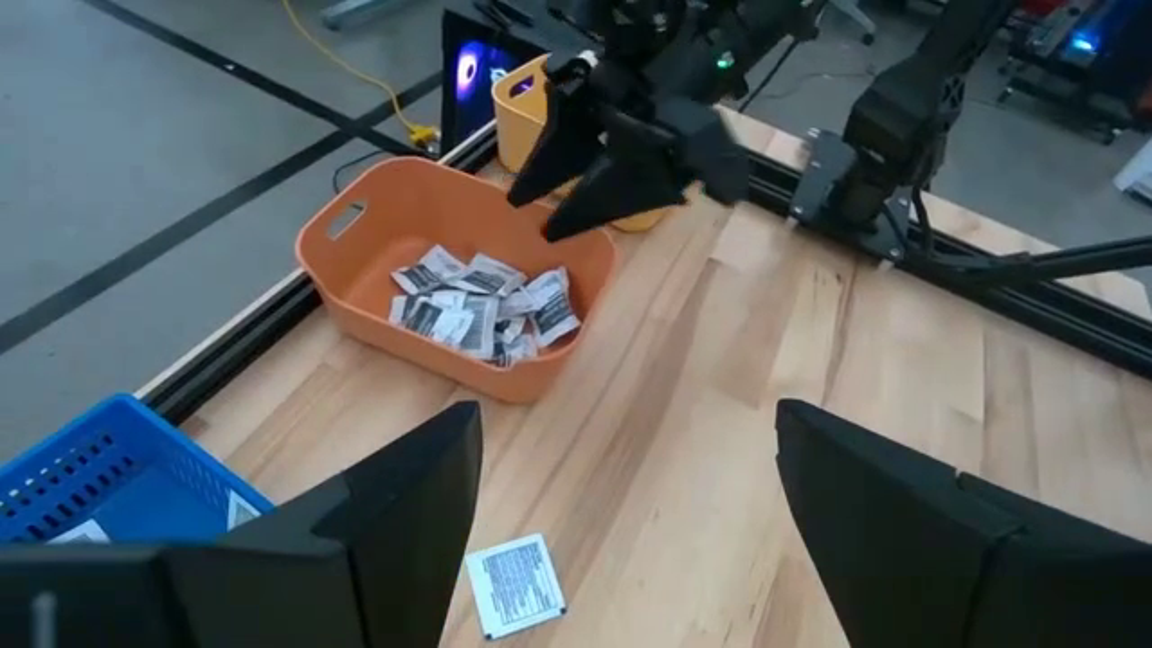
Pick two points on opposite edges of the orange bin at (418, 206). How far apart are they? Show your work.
Actual size ~ 15.3 cm
Edges: (409, 361), (485, 184)
Size in the image = sqrt((485 - 409)**2 + (361 - 184)**2) = 193 px
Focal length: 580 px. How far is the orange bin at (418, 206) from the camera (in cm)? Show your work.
Distance = focal length * actual size / size in the image = 580 * 15.3 / 193 = 46.0 cm
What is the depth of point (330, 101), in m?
2.044
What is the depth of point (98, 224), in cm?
150.8
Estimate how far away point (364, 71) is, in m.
2.214
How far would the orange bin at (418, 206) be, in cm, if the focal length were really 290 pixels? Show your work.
Distance = focal length * actual size / size in the image = 290 * 15.3 / 193 = 23.0 cm
